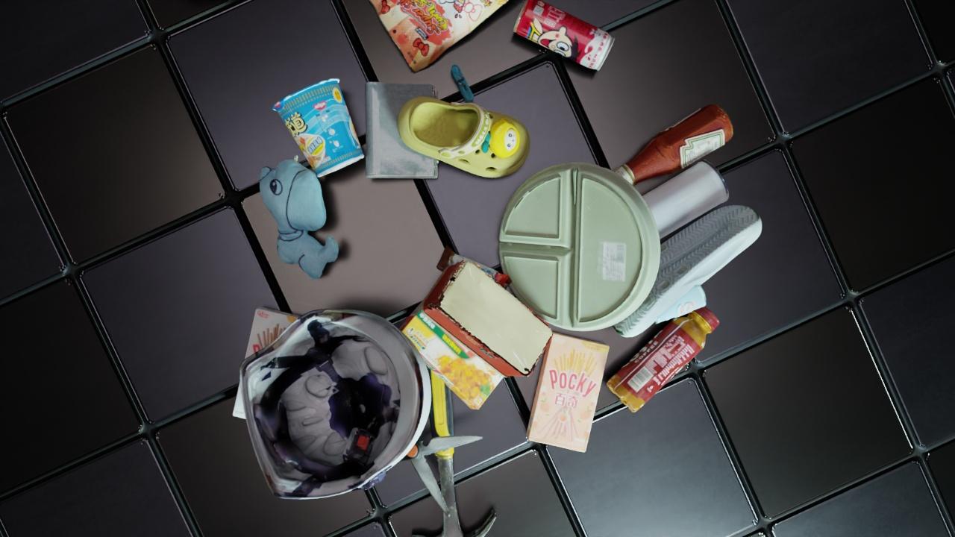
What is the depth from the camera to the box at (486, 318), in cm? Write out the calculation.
Edges: (438, 279), (538, 358)
Actual size across the view ~ 17.1 cm
Size in pixels = sqrt((538 - 438)**2 + (358 - 279)**2) = 127 px
Focal length ~ 680 px
Distance = focal length * actual size / size in pixels = 680 * 17.1 / 127 = 91.6 cm
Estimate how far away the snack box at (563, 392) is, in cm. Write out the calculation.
Edges: (579, 338), (554, 446)
Actual size across the view ~ 15.8 cm
Size in pixels = sqrt((579 - 554)**2 + (446 - 338)**2) = 111 px
Distance = focal length * actual size / size in pixels = 680 * 15.8 / 111 = 96.8 cm
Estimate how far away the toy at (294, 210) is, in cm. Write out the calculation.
Edges: (282, 161), (316, 278)
Actual size across the view ~ 16.8 cm
Size in pixels = sqrt((316 - 282)**2 + (278 - 161)**2) = 122 px
Distance = focal length * actual size / size in pixels = 680 * 16.8 / 122 = 93.6 cm
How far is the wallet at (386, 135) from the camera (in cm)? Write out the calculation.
Edges: (401, 83), (401, 178)
Actual size across the view ~ 13.3 cm
Size in pixels = 178 - 83 = 95 px
Distance = focal length * actual size / size in pixels = 680 * 13.3 / 95 = 95.2 cm
